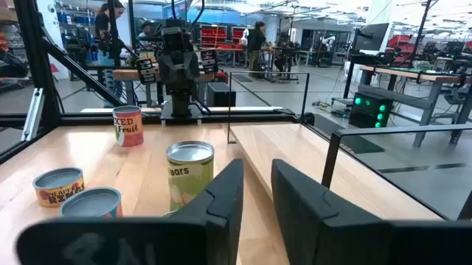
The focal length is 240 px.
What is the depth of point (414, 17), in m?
3.61
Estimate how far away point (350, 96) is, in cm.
427.7
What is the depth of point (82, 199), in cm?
29.4
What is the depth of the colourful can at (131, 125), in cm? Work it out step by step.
Actual span: about 5.8 cm
Edge pixels: (115, 127), (141, 124)
Span in pixels = sqrt((141 - 115)^2 + (127 - 124)^2) = 26 px
Distance from the camera = focal length * actual span / span in pixels = 240 * 5.8 / 26 = 53.5 cm
